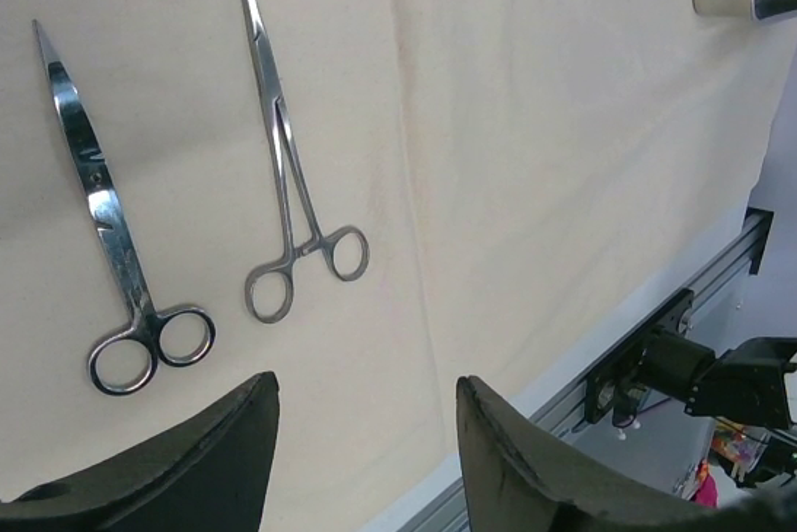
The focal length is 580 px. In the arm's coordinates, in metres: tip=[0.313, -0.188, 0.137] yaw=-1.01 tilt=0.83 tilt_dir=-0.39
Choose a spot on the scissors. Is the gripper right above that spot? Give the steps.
Scissors: pixel (147, 324)
Going straight down, the gripper lands at: (181, 265)
Error right in the image ≈ -0.018 m
Error up in the image ≈ -0.021 m
Image right, in the arm's axes = (cos(yaw), sin(yaw)) = (cos(-1.01), sin(-1.01)) = (0.532, -0.847)
Image up, in the arm's axes = (-sin(yaw), cos(yaw)) = (0.847, 0.532)
Move = error right · image right + error up · image up = -0.018 · (0.532, -0.847) + (-0.021) · (0.847, 0.532) = (-0.027, 0.004) m
New position = tip + move = (0.313, -0.188) + (-0.027, 0.004) = (0.286, -0.184) m
Distance to move = √((-0.027)² + 0.004²) = 0.027 m
Lined up (within 0.02 m)? 0.027 ≥ 0.02, so no
